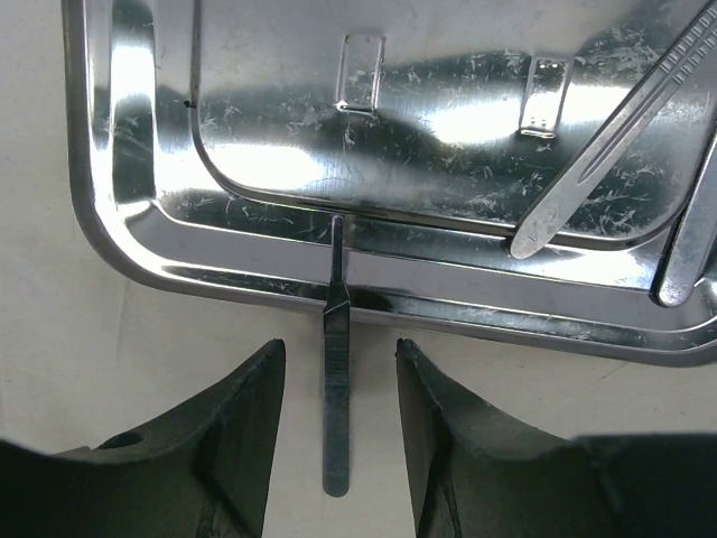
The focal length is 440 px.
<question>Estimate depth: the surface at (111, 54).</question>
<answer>139mm.</answer>
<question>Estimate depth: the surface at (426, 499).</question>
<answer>84mm.</answer>
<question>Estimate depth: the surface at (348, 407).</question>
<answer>172mm.</answer>
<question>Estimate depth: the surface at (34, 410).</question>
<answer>182mm.</answer>
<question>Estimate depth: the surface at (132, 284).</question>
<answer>164mm.</answer>
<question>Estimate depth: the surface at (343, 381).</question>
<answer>167mm.</answer>
